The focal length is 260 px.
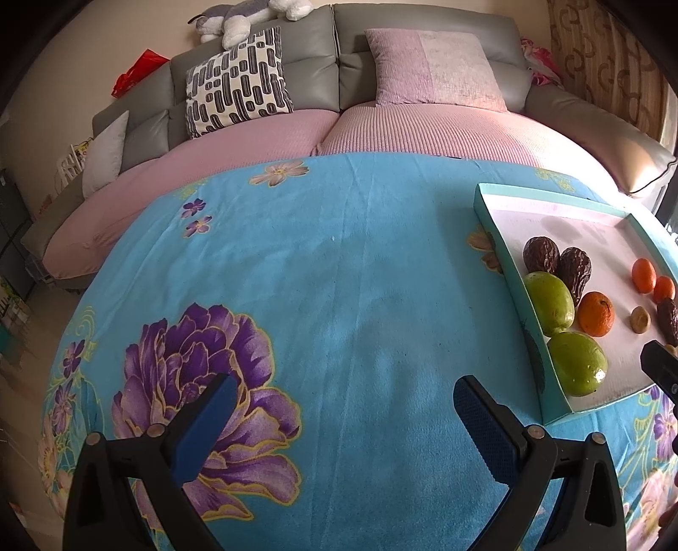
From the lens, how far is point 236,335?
0.595 feet

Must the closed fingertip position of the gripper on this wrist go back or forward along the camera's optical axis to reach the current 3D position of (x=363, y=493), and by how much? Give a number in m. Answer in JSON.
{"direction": "back", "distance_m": 0.020}

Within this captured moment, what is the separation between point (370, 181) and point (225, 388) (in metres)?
0.283

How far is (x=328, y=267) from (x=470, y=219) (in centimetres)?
15.6

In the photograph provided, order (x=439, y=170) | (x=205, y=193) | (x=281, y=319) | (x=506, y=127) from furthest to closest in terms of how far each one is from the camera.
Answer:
(x=506, y=127)
(x=205, y=193)
(x=439, y=170)
(x=281, y=319)

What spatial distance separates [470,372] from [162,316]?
25.7 centimetres

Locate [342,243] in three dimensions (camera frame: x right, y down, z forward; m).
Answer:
(-0.001, -0.050, 0.232)

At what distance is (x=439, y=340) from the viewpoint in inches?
6.40

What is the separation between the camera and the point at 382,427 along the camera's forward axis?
0.439 ft

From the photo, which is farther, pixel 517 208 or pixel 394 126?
pixel 394 126

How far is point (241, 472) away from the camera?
0.123 metres

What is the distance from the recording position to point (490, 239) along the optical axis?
0.208 metres

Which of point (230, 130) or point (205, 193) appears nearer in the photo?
point (205, 193)

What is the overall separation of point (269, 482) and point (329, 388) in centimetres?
7.0

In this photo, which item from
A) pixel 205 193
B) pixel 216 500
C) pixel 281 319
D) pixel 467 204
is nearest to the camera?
pixel 216 500

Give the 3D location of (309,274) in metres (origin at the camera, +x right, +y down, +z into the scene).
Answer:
(-0.028, -0.020, 0.214)

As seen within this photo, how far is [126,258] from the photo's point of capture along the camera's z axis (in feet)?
0.884

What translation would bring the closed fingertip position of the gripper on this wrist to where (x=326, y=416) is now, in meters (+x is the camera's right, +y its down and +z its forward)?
(-0.010, 0.034, 0.011)

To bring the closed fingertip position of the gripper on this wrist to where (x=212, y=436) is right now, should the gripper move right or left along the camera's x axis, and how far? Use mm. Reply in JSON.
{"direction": "left", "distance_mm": 49}

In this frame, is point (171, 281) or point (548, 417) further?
point (171, 281)

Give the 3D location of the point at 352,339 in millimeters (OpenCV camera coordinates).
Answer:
(6, 27, 171)

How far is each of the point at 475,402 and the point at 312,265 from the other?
17.1cm

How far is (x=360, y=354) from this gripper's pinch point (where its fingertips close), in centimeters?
3.5

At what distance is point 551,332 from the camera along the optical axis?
5.20 inches

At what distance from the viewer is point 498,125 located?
1.343ft

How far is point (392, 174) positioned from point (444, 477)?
1.050 ft

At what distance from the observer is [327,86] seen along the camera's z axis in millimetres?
699
